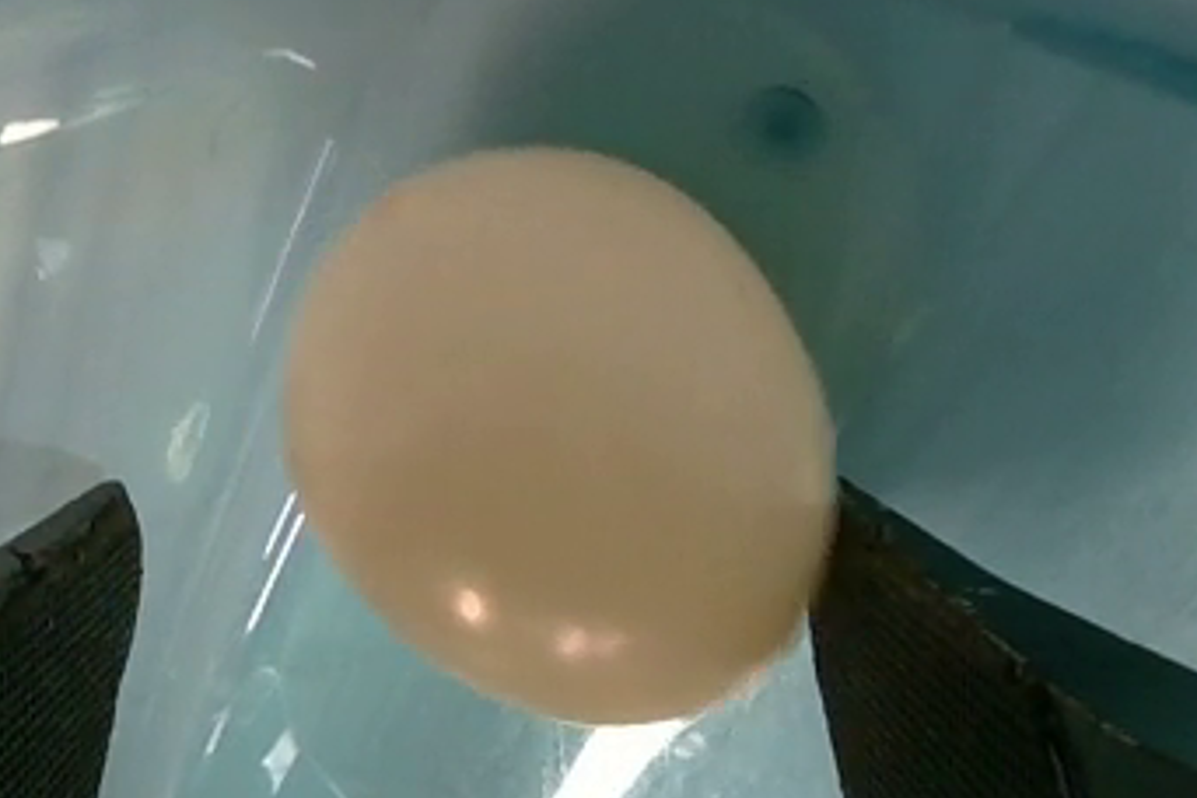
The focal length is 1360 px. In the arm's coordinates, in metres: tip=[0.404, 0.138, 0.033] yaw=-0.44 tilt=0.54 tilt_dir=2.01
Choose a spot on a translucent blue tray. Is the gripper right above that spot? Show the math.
Translucent blue tray: pixel (1174, 376)
Going straight down, the gripper lands at: (447, 493)
Offset right in the picture ≈ 0.069 m
Offset up in the picture ≈ 0.023 m
Picture right, in the arm's axes = (cos(yaw), sin(yaw)) = (cos(-0.44), sin(-0.44)) = (0.905, -0.426)
Picture up, in the arm's axes = (-sin(yaw), cos(yaw)) = (0.426, 0.905)
Move = offset right · picture right + offset up · picture up = 0.069 · (0.905, -0.426) + 0.023 · (0.426, 0.905) = (0.072, -0.009) m
Target = tip + move = (0.404, 0.138) + (0.072, -0.009) = (0.476, 0.129) m
Length of the move = √(0.072² + (-0.009)²) = 0.073 m
Lined up (within 0.02 m)? 0.073 ≥ 0.02, so no
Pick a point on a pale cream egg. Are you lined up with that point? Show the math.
Pale cream egg: pixel (551, 428)
Going straight down, the gripper lands at: (447, 493)
Offset right in the picture ≈ 0.016 m
Offset up in the picture ≈ 0.020 m
Picture right, in the arm's axes = (cos(yaw), sin(yaw)) = (cos(-0.44), sin(-0.44)) = (0.905, -0.426)
Picture up, in the arm's axes = (-sin(yaw), cos(yaw)) = (0.426, 0.905)
Move = offset right · picture right + offset up · picture up = 0.016 · (0.905, -0.426) + 0.020 · (0.426, 0.905) = (0.023, 0.011) m
Target = tip + move = (0.404, 0.138) + (0.023, 0.011) = (0.427, 0.149) m
Length of the move = √(0.023² + 0.011²) = 0.025 m
Lined up (within 0.02 m)? 0.025 ≥ 0.02, so no
